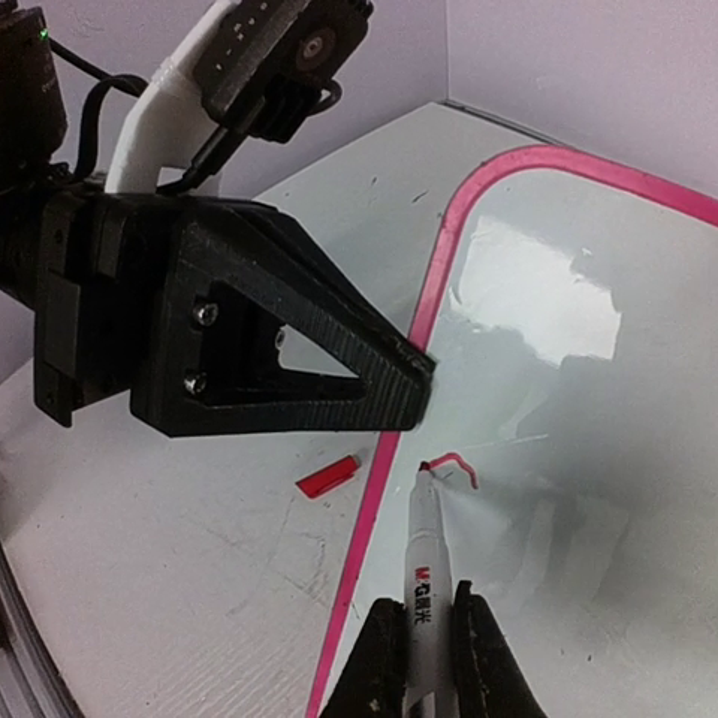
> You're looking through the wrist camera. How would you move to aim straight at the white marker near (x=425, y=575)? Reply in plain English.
Needs 0.2 cm left and 0.5 cm up to point at the white marker near (x=425, y=575).
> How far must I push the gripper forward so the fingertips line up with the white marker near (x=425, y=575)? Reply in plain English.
Approximately 0.7 cm.
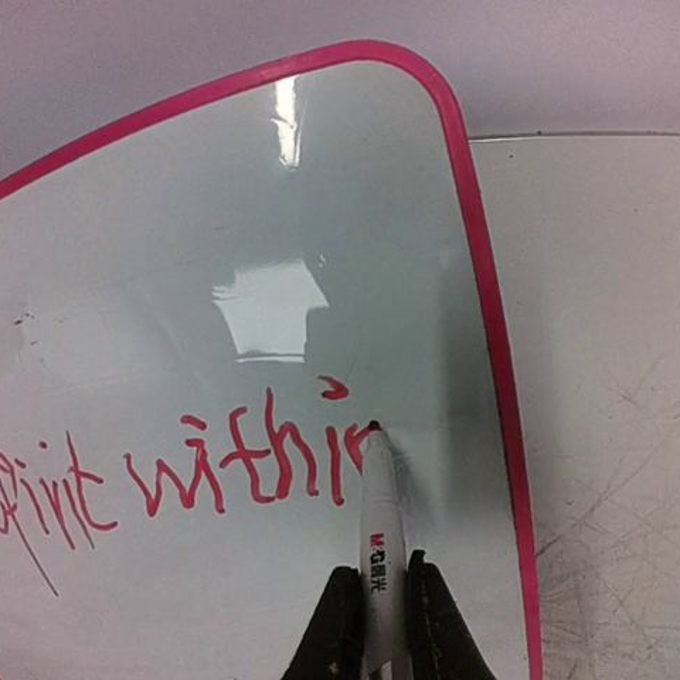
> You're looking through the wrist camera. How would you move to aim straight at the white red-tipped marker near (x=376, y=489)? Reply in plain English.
Needs 0.4 cm left and 0.2 cm up to point at the white red-tipped marker near (x=376, y=489).
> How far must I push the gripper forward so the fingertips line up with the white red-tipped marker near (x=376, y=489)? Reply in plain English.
Approximately 2.8 cm.
